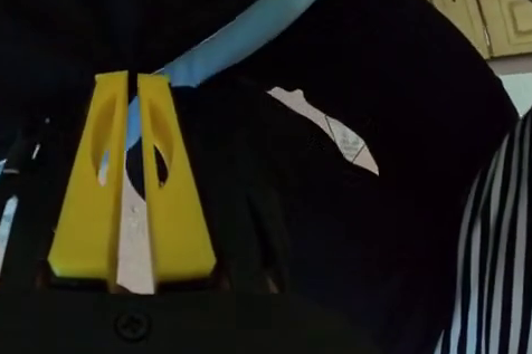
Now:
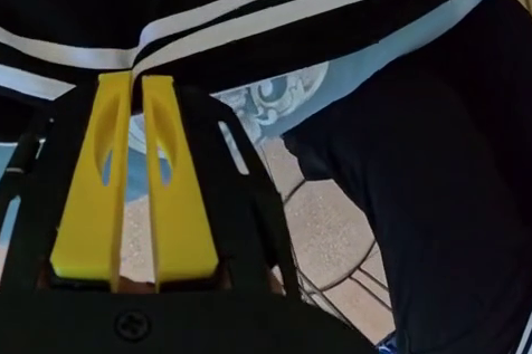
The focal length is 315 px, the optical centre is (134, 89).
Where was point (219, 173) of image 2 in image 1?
on the gripper
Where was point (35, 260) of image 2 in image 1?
on the gripper
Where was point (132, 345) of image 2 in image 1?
on the gripper
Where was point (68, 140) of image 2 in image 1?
on the gripper
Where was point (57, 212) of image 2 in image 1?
on the gripper
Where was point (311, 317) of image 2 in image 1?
on the gripper
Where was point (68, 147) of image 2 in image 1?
on the gripper
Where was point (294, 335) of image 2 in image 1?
on the gripper
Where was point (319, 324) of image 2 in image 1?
on the gripper
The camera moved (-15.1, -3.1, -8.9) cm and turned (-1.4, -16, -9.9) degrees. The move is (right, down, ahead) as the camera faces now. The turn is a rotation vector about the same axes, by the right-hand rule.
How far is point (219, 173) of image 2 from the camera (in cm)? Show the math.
Match in image 1: it moves with the camera, so can't triangulate
Estimated depth ≈ 8.3 cm
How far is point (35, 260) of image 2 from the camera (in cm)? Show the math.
Match in image 1: it moves with the camera, so can't triangulate
Estimated depth ≈ 6.2 cm
